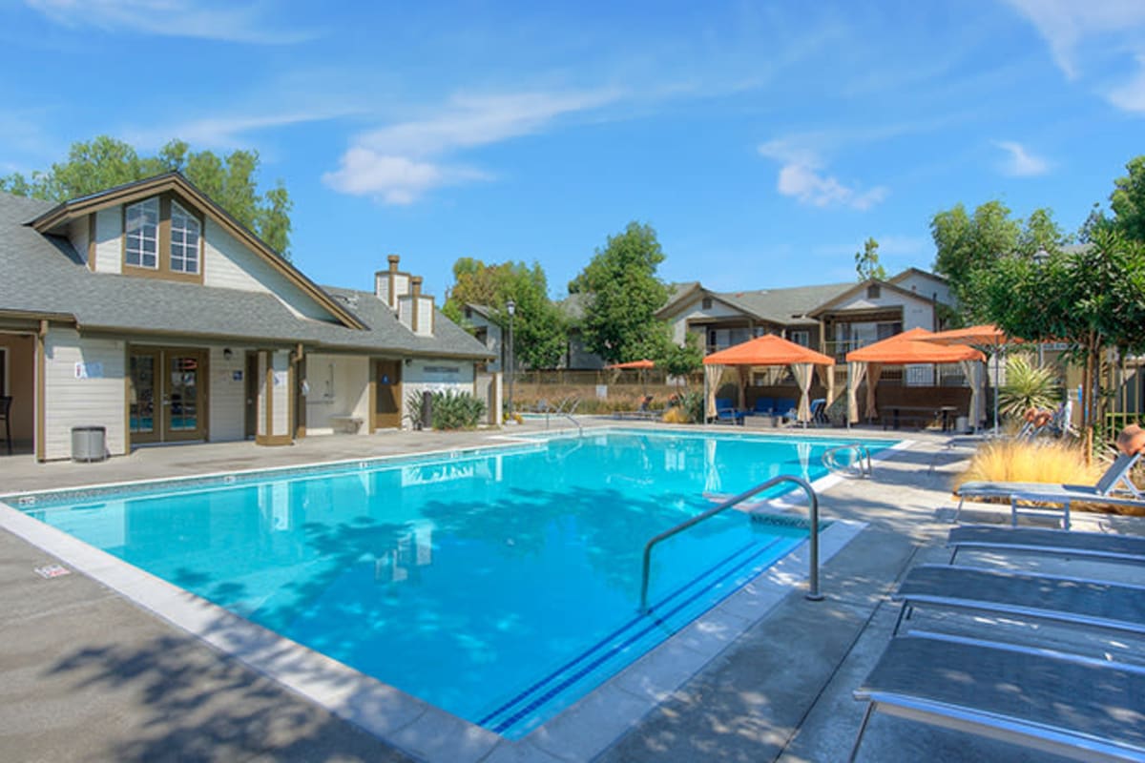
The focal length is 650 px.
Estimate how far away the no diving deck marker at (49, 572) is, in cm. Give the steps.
Edges: (33, 570), (70, 573)
True size parallel to the image plane ~ 31.4 cm
Size in pixels = sqrt((70 - 33)**2 + (573 - 570)**2) = 37 px
Depth = focal length * true size / size in pixels = 650 * 31.4 / 37 = 551.6 cm
